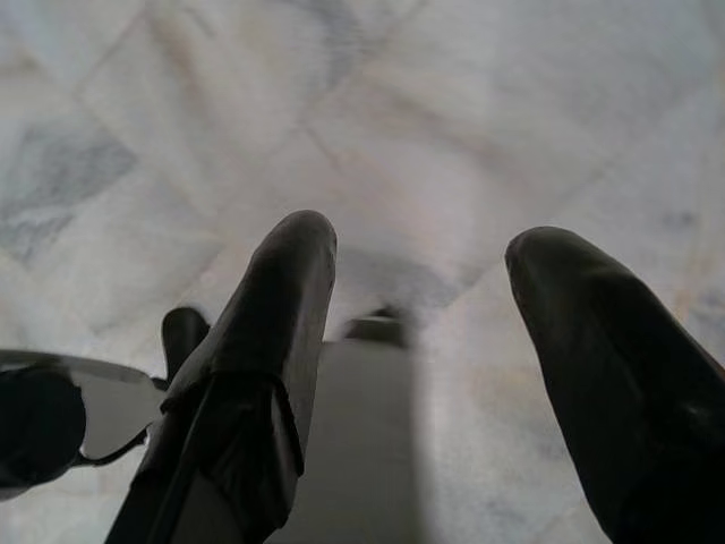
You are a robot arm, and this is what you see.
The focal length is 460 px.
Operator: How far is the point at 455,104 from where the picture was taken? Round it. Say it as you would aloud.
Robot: Sixty-one centimetres
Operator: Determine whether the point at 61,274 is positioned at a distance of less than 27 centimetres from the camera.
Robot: No
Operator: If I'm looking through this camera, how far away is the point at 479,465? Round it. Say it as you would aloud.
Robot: Sixty-two centimetres
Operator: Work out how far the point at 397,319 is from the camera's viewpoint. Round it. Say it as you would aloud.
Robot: Sixty-three centimetres
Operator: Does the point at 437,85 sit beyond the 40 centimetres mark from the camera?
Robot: Yes
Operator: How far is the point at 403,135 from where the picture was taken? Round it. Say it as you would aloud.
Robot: Sixty-two centimetres
